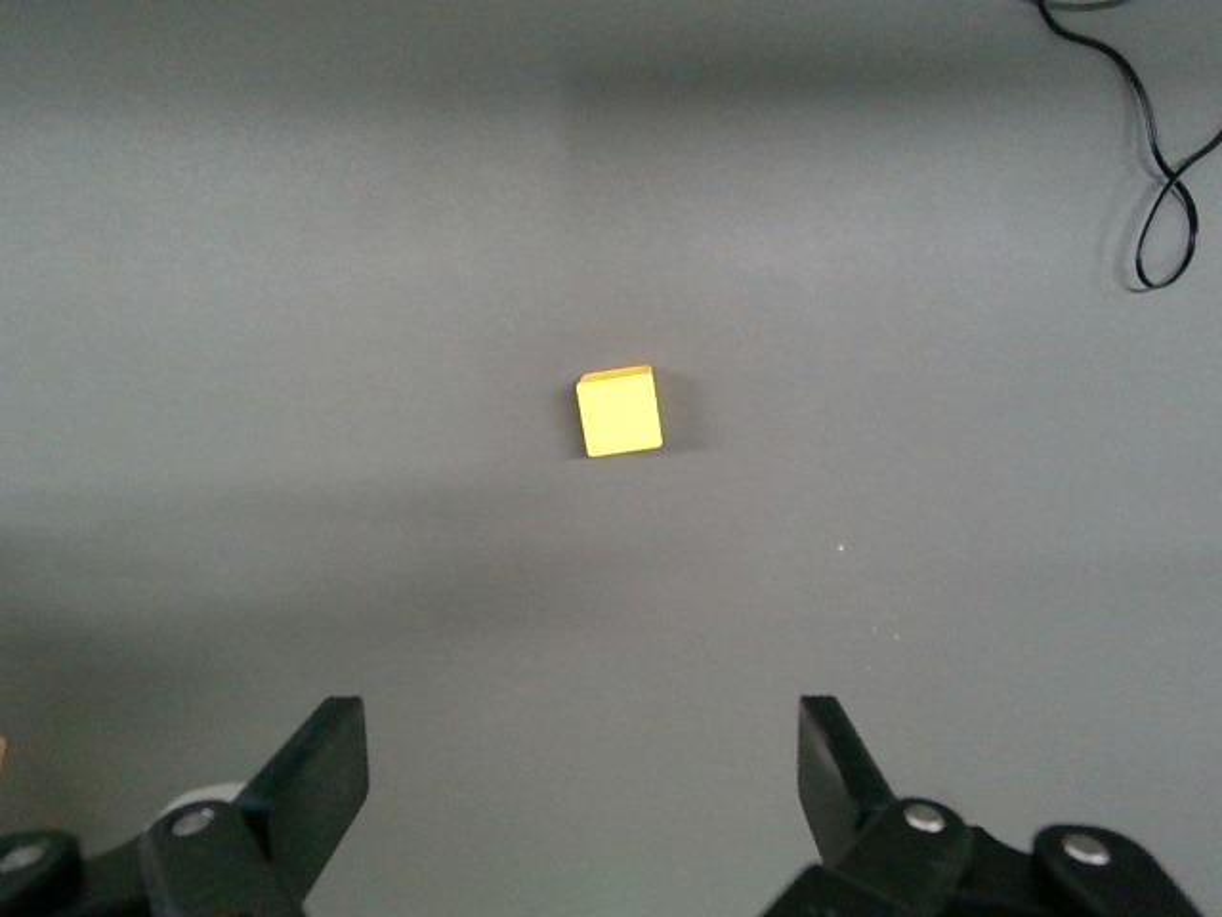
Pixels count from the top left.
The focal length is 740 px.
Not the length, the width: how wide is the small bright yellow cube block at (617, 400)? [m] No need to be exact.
roughly 0.05m
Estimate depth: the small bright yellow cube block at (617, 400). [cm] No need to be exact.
roughly 48cm
